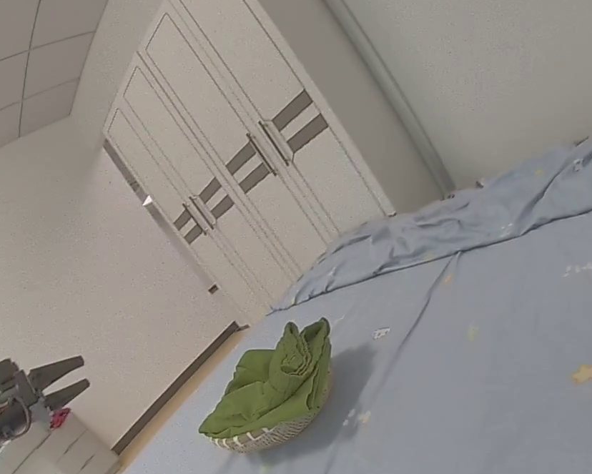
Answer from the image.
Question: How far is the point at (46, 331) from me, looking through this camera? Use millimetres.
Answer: About 2908 millimetres

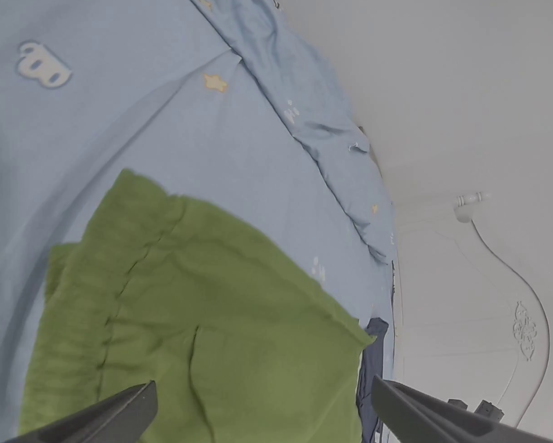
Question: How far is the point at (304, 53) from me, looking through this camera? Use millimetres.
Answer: About 481 millimetres

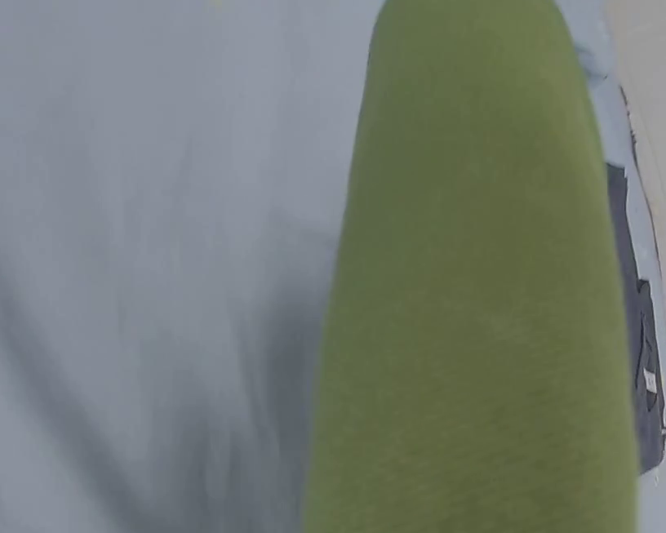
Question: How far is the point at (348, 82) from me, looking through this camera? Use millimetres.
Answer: About 252 millimetres

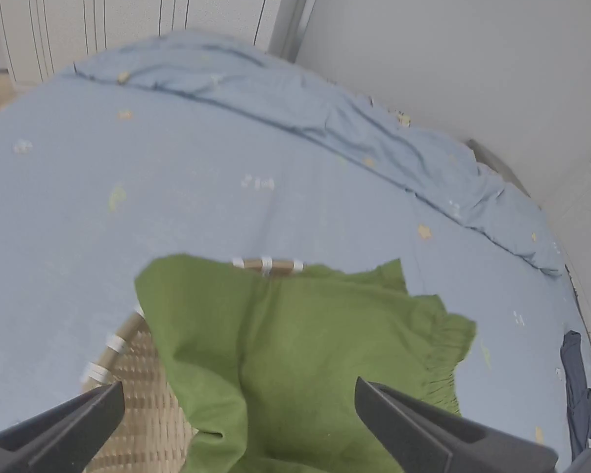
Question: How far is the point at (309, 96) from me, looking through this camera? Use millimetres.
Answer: About 536 millimetres

